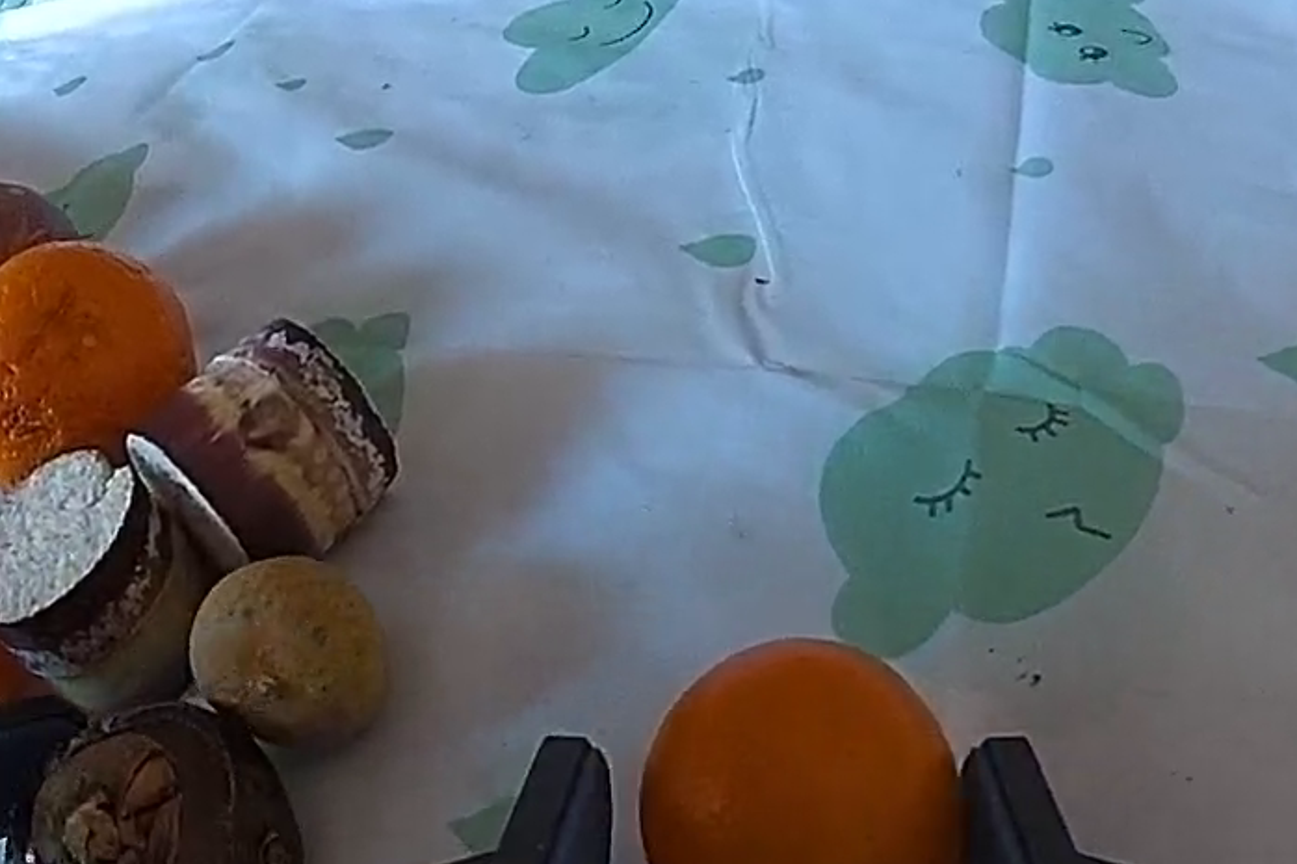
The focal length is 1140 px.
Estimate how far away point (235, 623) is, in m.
0.14
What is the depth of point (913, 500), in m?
0.16
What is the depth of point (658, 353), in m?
0.19
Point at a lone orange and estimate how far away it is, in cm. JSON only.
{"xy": [801, 829], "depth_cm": 10.2}
